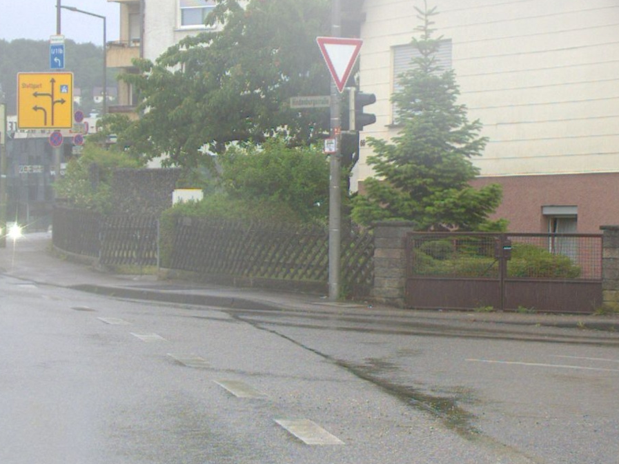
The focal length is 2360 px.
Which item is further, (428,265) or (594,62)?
(594,62)

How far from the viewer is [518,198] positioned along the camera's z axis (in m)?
32.1

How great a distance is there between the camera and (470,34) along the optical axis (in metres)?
36.9

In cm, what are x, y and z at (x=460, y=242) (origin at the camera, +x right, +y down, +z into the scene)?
(202, 13, 3173)

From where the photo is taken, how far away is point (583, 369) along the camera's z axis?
67.0 feet

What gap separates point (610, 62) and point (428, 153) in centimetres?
342

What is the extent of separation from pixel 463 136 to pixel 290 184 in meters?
4.79

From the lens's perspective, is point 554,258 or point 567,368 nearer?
point 567,368

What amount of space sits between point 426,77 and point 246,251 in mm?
3839

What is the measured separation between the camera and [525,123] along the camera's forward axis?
35535 mm

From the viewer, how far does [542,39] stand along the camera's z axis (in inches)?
1388

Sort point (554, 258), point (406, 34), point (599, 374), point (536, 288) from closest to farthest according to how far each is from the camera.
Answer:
point (599, 374) → point (536, 288) → point (554, 258) → point (406, 34)

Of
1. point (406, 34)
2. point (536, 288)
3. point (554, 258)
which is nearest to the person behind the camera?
point (536, 288)

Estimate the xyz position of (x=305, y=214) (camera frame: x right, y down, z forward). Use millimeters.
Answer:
(-66, -258, 36164)

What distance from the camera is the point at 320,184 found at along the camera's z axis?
3629cm

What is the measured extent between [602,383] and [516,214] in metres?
16.8

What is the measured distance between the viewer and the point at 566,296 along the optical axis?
29.9 metres

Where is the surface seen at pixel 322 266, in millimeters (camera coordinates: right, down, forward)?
(176, 468, 32624)

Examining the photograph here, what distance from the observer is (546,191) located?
35.1 m

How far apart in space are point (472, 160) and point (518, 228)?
111 cm

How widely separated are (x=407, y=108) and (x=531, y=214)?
12.5ft

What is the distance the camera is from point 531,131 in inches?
1397
